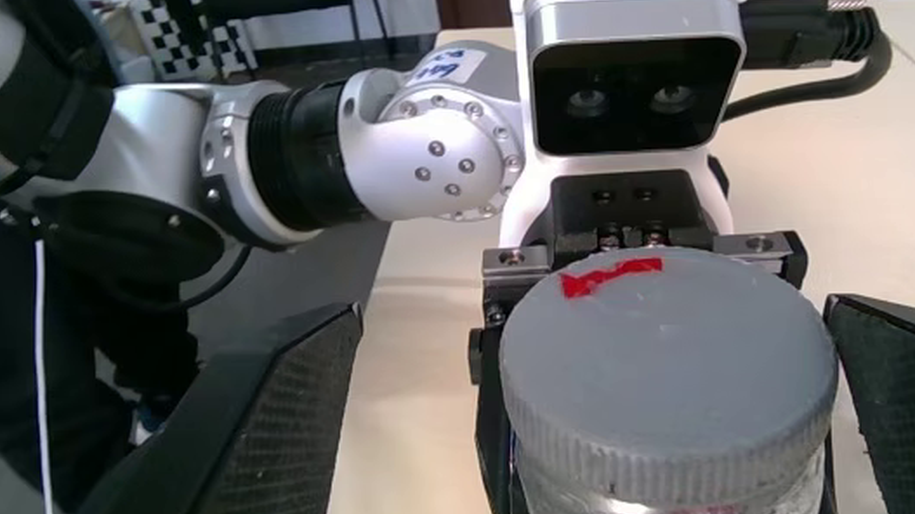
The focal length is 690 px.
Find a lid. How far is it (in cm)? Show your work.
Location: (667, 374)
Endpoints: (502, 376), (836, 376)
Size in the image = 836 − 502 = 334 px
True size ≈ 4.4 cm
Distance from the camera = focal length × true size ÷ size in the image = 690 × 4.4 ÷ 334 = 9.1 cm
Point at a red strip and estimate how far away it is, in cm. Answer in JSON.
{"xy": [575, 287], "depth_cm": 10.5}
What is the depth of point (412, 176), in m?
0.251
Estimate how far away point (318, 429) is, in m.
0.083
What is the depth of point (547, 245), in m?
0.171
